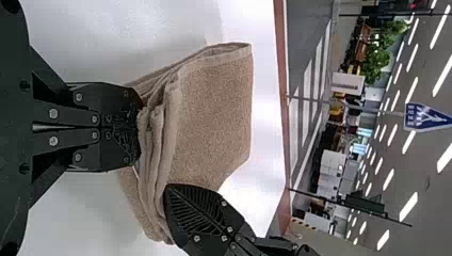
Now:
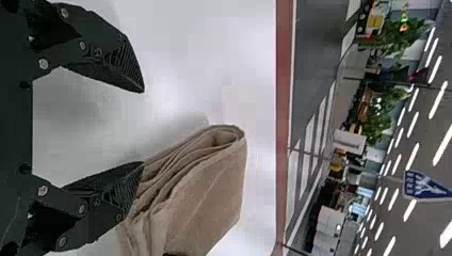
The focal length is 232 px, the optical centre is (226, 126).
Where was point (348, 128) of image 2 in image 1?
[346, 70]
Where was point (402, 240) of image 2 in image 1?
[401, 171]
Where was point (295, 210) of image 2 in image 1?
[299, 157]
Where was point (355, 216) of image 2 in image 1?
[355, 155]
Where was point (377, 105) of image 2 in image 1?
[375, 41]
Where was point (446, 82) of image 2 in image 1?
[448, 6]
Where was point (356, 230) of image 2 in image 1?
[357, 168]
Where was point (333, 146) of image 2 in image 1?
[331, 90]
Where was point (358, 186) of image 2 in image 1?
[358, 126]
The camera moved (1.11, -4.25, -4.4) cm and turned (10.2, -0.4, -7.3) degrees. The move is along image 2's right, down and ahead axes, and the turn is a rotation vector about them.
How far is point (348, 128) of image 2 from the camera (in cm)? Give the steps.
Match in image 1: (346, 70)
Lens distortion: small
With the camera's turn undone = (346, 70) rotated by (-10.2, 0.4, 7.3) degrees = (349, 127)
Disparity in x = 349 - 348 = 1 px, too small to triangulate
Depth ≈ 834.0 cm
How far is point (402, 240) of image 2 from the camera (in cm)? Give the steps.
Match in image 1: (401, 171)
Lens distortion: small
With the camera's turn undone = (401, 171) rotated by (-10.2, 0.4, 7.3) degrees = (404, 240)
Disparity in x = 404 - 402 = 2 px, too small to triangulate
Depth ≈ 516.8 cm
